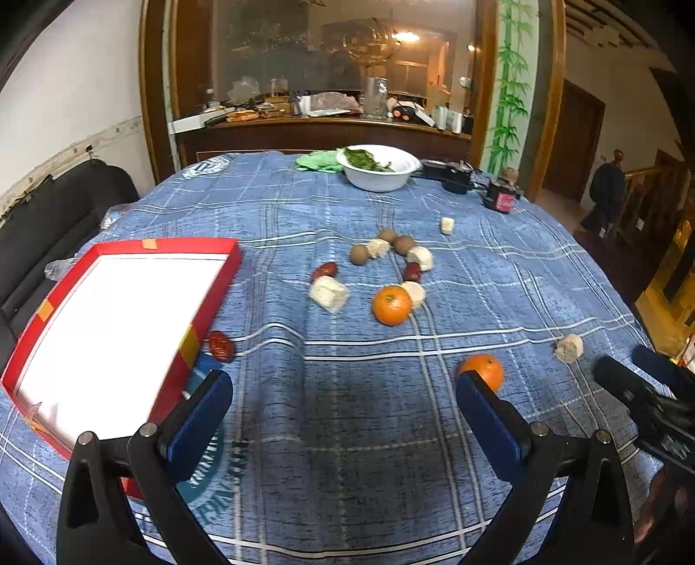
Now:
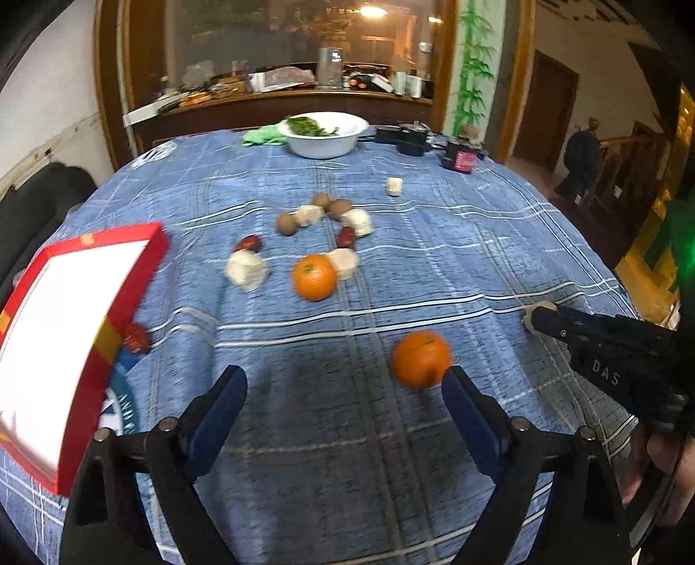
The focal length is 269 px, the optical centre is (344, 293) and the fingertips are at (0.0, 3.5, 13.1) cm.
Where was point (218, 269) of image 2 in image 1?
[299, 290]
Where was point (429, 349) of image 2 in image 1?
[489, 368]
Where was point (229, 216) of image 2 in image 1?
[300, 241]
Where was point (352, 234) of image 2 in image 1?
[418, 269]
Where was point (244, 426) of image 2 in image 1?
[336, 428]
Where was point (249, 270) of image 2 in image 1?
[334, 295]
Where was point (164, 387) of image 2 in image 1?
[259, 393]
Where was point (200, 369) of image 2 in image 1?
[296, 379]
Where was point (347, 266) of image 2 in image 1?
[416, 297]
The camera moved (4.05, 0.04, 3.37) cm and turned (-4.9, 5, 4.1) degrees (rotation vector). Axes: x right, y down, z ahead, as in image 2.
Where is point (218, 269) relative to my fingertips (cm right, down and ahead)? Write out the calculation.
Match in image 1: (299, 290)
Lens distortion: too large to triangulate
Depth by eye: about 19.6 cm
Right of the camera: about -10.0 cm
Down from the camera: about -1.9 cm
Offset = (right, down, depth) - fingertips = (-10.0, -1.9, 19.6) - (0.0, 3.5, 13.1) = (-10.0, -5.4, 6.5) cm
Would closing now pinch that exact spot? no
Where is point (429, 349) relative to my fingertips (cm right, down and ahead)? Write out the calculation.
Match in image 1: (489, 368)
Lens distortion: too large to triangulate
Depth by eye: about 13.4 cm
Right of the camera: about 4.4 cm
Down from the camera: about 2.9 cm
Offset = (right, down, depth) - fingertips = (4.4, 2.9, 13.4) - (0.0, 3.5, 13.1) = (4.4, -0.6, 0.3) cm
Would closing now pinch that exact spot? maybe
